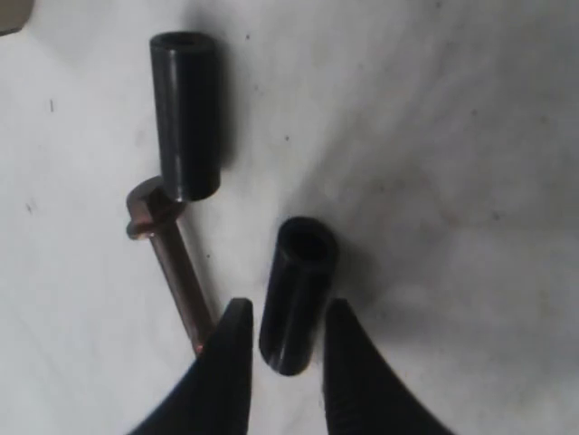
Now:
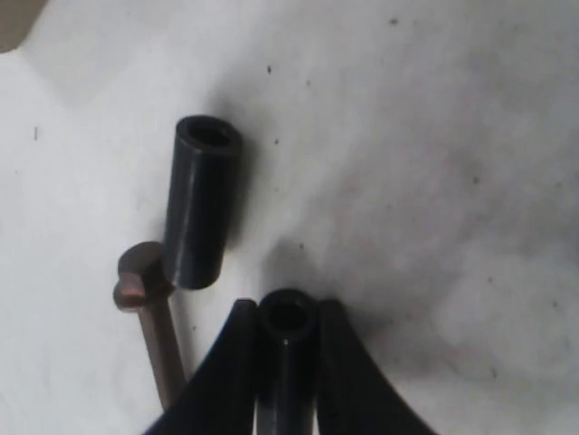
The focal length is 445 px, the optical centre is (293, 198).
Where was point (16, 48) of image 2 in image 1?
[23, 27]
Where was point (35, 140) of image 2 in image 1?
[51, 111]
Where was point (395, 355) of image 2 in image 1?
[393, 254]
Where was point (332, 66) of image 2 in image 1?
out of view
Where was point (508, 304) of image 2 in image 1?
[490, 171]
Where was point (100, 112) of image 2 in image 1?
[97, 69]
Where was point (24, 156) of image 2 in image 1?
[48, 129]
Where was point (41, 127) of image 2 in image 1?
[55, 97]
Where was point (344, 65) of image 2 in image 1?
out of view
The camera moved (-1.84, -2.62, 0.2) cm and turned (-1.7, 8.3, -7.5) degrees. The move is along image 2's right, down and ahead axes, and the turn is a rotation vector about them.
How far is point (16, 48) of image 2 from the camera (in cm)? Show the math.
Match in image 1: (23, 27)
Lens distortion: small
Without the rotation = (23, 27) rotated by (1.7, -8.3, 7.5) degrees = (-49, -50)
Shift in y = -50 - 48 = -98 px
Pixels from centre = -50 - 198 = -248 px
Depth = (focal length * move down - pixels from centre * move ahead) / shift = (445 * (-2.62) - (-248) * 0.2) / (-98) = (-1165.9 - (-49.6)) / (-98) = -1116.3 / (-98) = 11.4 cm
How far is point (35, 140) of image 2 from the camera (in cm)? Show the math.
Match in image 1: (51, 111)
Lens distortion: small
Without the rotation = (51, 111) rotated by (1.7, -8.3, 7.5) degrees = (-26, 50)
Shift in y = 50 - 140 = -90 px
Pixels from centre = 50 - 198 = -148 px
Depth = (focal length * move down - pixels from centre * move ahead) / shift = (445 * (-2.62) - (-148) * 0.2) / (-90) = (-1165.9 - (-29.6)) / (-90) = -1136.3 / (-90) = 12.6 cm
